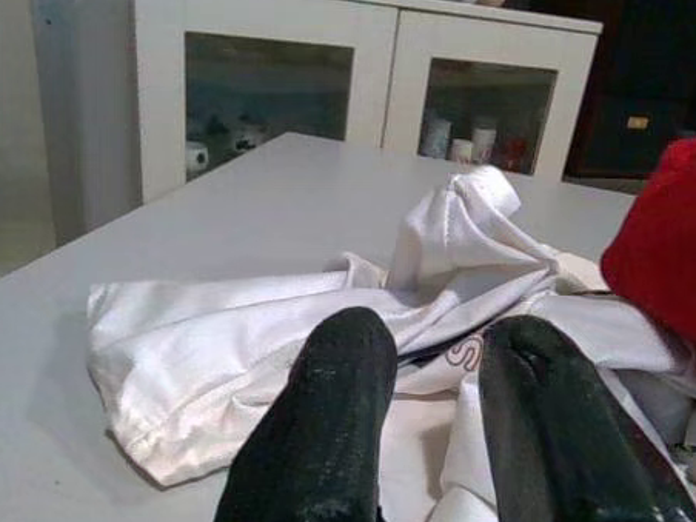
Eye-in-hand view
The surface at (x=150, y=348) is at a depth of 0.253 meters.
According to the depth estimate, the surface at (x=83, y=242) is 0.409 meters from the camera.
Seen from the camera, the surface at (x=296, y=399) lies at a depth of 0.074 meters.
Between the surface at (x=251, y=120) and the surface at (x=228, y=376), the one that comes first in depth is the surface at (x=228, y=376).
